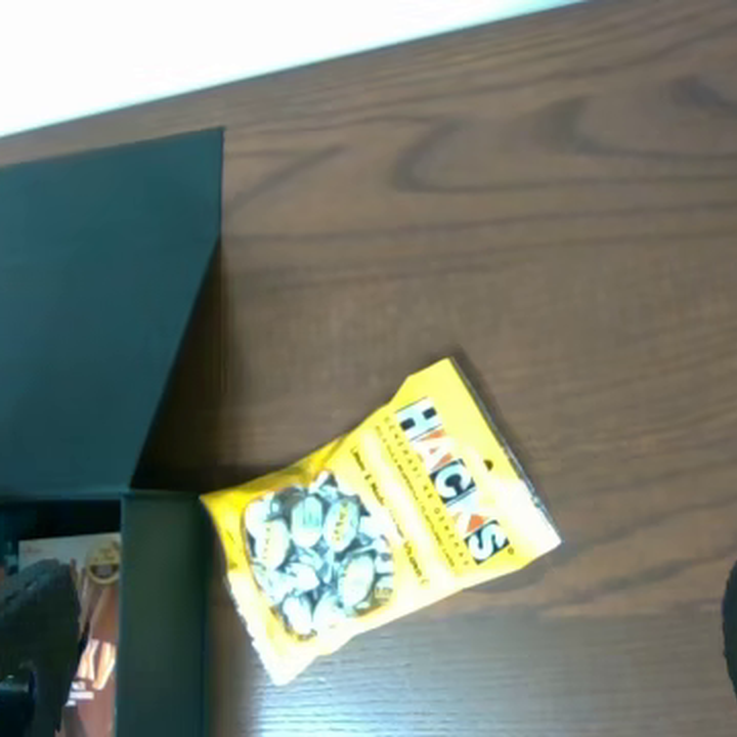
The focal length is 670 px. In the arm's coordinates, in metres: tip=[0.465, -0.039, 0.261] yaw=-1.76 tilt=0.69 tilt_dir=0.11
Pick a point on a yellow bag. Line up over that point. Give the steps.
Yellow bag: at (400, 518)
Where the gripper would land: (516, 545)
Error right in the image ≈ -0.058 m
Error up in the image ≈ 0.013 m
Image right, in the arm's axes = (cos(yaw), sin(yaw)) = (cos(-1.76), sin(-1.76)) = (-0.188, -0.982)
Image up, in the arm's axes = (-sin(yaw), cos(yaw)) = (0.982, -0.188)
Move = error right · image right + error up · image up = -0.058 · (-0.188, -0.982) + 0.013 · (0.982, -0.188) = (0.024, 0.055) m
Goal = tip + move = (0.465, -0.039) + (0.024, 0.055) = (0.489, 0.016) m
Length of the move = √(0.024² + 0.055²) = 0.060 m
Lined up to begin with (within 0.02 m)? 0.060 ≥ 0.02, so no
